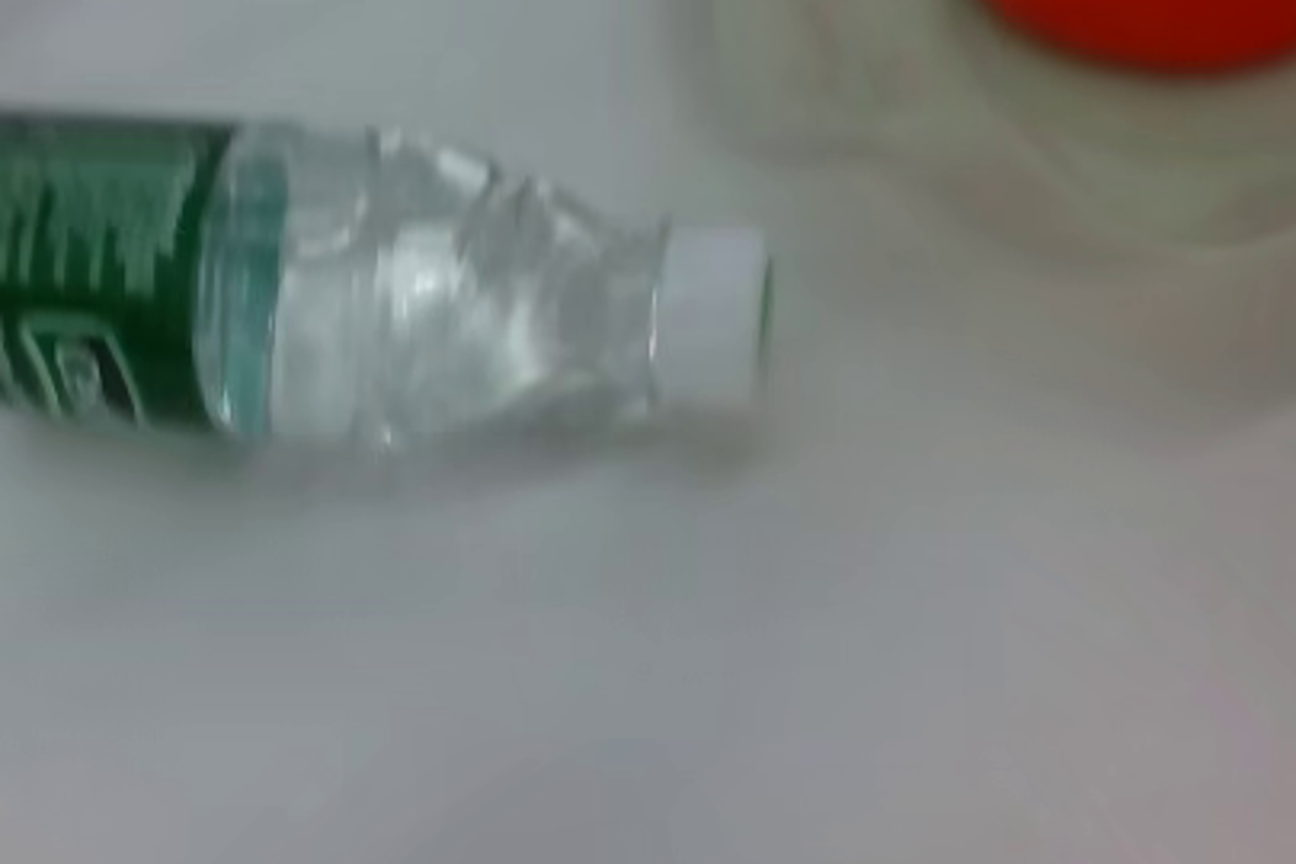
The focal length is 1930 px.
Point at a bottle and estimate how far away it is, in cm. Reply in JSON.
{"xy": [267, 280], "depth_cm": 33.5}
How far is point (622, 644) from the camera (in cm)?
33.2
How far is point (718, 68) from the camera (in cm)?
42.0
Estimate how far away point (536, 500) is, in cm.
35.4
